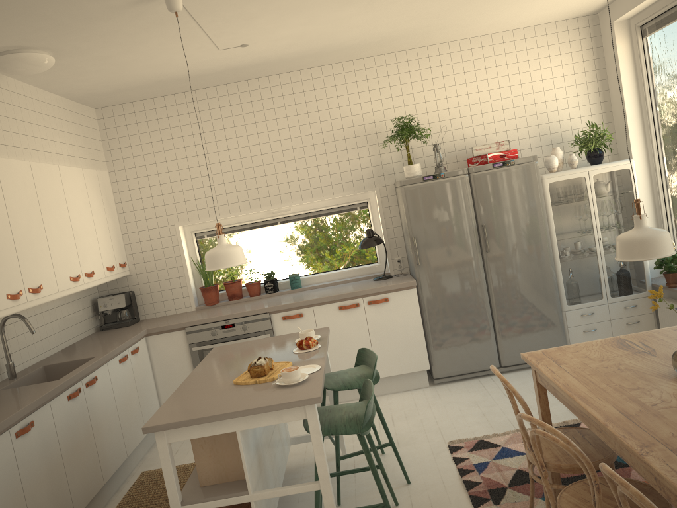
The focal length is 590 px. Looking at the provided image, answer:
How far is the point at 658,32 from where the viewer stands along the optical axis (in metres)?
4.63

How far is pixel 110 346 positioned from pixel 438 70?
359 cm

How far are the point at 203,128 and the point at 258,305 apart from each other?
5.55 feet

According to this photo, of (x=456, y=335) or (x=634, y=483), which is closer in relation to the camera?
(x=634, y=483)

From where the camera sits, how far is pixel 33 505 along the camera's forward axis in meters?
2.99

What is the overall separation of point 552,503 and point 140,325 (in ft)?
12.7

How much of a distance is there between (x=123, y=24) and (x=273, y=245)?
2.59 meters

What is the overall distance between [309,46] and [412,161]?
141cm

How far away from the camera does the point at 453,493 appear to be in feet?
10.5

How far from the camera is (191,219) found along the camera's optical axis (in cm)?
537

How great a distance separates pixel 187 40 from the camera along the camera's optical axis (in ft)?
12.7

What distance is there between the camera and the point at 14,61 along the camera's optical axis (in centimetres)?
346

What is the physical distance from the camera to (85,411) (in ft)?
12.1

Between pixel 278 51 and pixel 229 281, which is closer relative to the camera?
pixel 278 51

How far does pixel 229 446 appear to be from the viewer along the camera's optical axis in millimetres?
2734

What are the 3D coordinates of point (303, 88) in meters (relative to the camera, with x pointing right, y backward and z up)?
(-0.32, -5.27, 1.45)

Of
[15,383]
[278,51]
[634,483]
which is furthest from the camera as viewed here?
[278,51]

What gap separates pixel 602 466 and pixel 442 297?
3.26 metres

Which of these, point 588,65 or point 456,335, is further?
point 588,65

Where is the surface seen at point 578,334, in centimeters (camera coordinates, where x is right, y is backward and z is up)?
(203, -496, -72)

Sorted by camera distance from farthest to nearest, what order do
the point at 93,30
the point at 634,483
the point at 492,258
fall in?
the point at 492,258 → the point at 93,30 → the point at 634,483

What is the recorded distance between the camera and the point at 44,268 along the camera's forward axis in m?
3.94

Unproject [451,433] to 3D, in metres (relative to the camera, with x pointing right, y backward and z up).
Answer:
(0.76, -3.97, -1.25)
